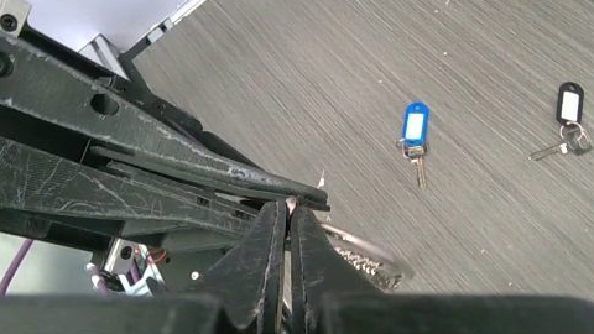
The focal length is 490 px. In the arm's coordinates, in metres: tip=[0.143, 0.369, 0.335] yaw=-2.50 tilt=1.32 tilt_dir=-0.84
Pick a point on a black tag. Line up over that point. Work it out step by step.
Black tag: at (569, 105)
Where the gripper would land: (287, 218)
Error right in the image ≈ 0.158 m
Error up in the image ≈ 0.184 m
Image right, in the arm's axes = (cos(yaw), sin(yaw)) = (cos(-2.50), sin(-2.50)) = (-0.801, -0.598)
Image up, in the arm's axes = (-sin(yaw), cos(yaw)) = (0.598, -0.801)
Move = error right × image right + error up × image up = 0.158 × (-0.801, -0.598) + 0.184 × (0.598, -0.801) = (-0.017, -0.242) m
New position = tip + move = (0.143, 0.369) + (-0.017, -0.242) = (0.126, 0.127) m
Length of the move = √((-0.017)² + (-0.242)²) = 0.243 m
Lined up before the move (within 0.02 m)? 0.243 ≥ 0.02, so no
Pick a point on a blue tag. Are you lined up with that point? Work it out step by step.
Blue tag: at (415, 126)
Where the gripper would land: (287, 218)
Error right in the image ≈ 0.019 m
Error up in the image ≈ 0.187 m
Image right, in the arm's axes = (cos(yaw), sin(yaw)) = (cos(-2.50), sin(-2.50)) = (-0.801, -0.598)
Image up, in the arm's axes = (-sin(yaw), cos(yaw)) = (0.598, -0.801)
Move = error right × image right + error up × image up = 0.019 × (-0.801, -0.598) + 0.187 × (0.598, -0.801) = (0.097, -0.161) m
New position = tip + move = (0.143, 0.369) + (0.097, -0.161) = (0.240, 0.208) m
Length of the move = √(0.097² + (-0.161)²) = 0.188 m
Lined up (within 0.02 m)? 0.188 ≥ 0.02, so no
